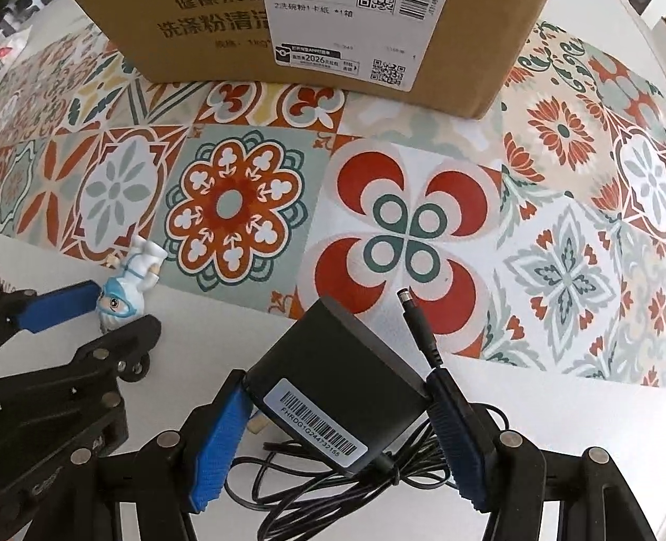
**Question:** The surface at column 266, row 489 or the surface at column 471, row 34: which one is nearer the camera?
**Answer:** surface at column 471, row 34

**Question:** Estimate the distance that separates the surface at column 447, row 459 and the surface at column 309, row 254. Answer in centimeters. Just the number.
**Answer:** 10.6

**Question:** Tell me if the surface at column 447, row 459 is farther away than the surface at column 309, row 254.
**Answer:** no

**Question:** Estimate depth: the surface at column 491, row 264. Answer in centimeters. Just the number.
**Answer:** 14.5

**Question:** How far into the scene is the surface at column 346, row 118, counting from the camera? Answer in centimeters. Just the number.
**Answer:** 16.5

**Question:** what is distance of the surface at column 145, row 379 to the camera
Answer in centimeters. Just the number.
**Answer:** 14.9

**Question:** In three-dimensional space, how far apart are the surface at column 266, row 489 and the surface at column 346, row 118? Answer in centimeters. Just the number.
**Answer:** 20.1

